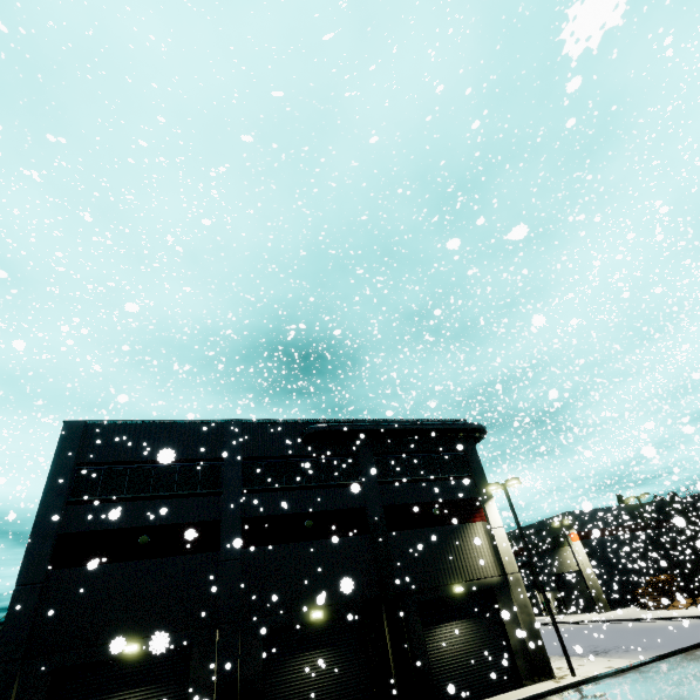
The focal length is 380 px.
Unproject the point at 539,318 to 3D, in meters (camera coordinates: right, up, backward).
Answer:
(2.08, 0.32, -4.09)

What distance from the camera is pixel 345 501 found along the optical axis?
21.6 meters

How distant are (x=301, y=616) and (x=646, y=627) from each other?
1221 inches

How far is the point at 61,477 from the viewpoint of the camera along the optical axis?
18109mm

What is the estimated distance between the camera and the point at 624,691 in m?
2.51

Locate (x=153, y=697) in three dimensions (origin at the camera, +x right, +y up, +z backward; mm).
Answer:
(-7989, -14207, -14958)

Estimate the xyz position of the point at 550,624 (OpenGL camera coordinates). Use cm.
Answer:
(2310, -3180, -4208)

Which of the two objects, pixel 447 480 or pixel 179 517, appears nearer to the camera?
pixel 179 517

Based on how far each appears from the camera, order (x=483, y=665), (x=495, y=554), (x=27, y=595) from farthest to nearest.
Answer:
(x=495, y=554) > (x=483, y=665) > (x=27, y=595)

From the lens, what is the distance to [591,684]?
280cm

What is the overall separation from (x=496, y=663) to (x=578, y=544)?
35.1m

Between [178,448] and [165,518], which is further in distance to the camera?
[178,448]

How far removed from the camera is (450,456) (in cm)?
2573

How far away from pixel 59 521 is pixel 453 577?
2017cm

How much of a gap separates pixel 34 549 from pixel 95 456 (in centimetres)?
444

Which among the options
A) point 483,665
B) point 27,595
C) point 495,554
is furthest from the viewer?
point 495,554

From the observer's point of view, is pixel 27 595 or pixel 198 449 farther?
pixel 198 449

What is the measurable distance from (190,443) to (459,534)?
1674cm

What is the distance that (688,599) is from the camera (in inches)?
1366

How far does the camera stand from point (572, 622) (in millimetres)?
39531

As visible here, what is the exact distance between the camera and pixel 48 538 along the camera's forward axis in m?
16.6

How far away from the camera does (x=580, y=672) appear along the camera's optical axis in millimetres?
19339

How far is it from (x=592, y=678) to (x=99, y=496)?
21582mm
